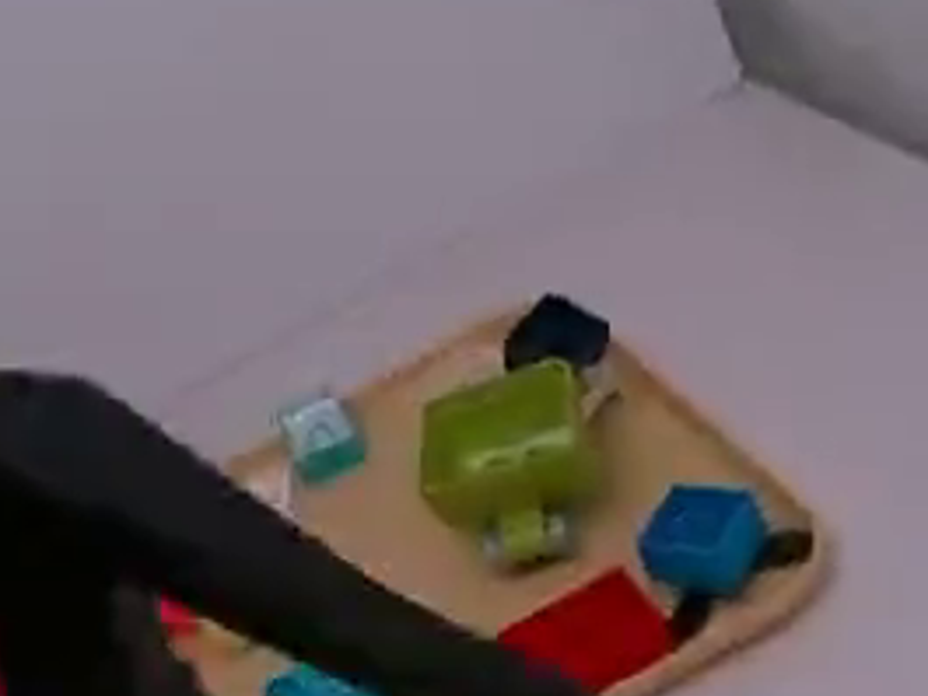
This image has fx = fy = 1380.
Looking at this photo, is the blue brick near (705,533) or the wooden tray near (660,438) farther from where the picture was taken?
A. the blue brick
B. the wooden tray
B
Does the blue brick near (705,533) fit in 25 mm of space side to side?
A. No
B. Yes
A
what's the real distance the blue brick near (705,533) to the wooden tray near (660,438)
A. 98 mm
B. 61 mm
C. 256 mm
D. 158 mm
A
